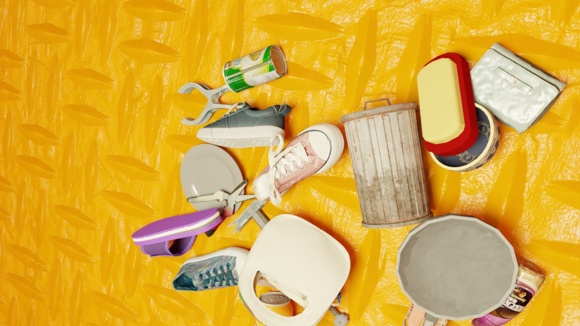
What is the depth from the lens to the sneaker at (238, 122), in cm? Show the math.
Opposite edges: (198, 130), (284, 130)
Physical span across the line of sight: about 18.0 cm
Span in pixels = 284 - 198 = 86 px
Focal length: about 420 px
Depth = focal length * physical span / span in pixels = 420 * 18.0 / 86 = 87.9 cm
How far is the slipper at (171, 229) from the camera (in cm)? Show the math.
Opposite edges: (134, 243), (223, 220)
Physical span across the line of sight: about 21.1 cm
Span in pixels = sqrt((223 - 134)^2 + (243 - 220)^2) = 92 px
Depth = focal length * physical span / span in pixels = 420 * 21.1 / 92 = 96.3 cm
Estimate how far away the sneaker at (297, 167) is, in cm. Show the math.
Opposite edges: (254, 189), (339, 129)
Physical span across the line of sight: about 19.7 cm
Span in pixels = sqrt((339 - 254)^2 + (189 - 129)^2) = 104 px
Depth = focal length * physical span / span in pixels = 420 * 19.7 / 104 = 79.6 cm
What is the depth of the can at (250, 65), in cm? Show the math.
Opposite edges: (225, 81), (285, 57)
Physical span across the line of sight: about 13.3 cm
Span in pixels = sqrt((285 - 225)^2 + (81 - 57)^2) = 65 px
Depth = focal length * physical span / span in pixels = 420 * 13.3 / 65 = 85.9 cm
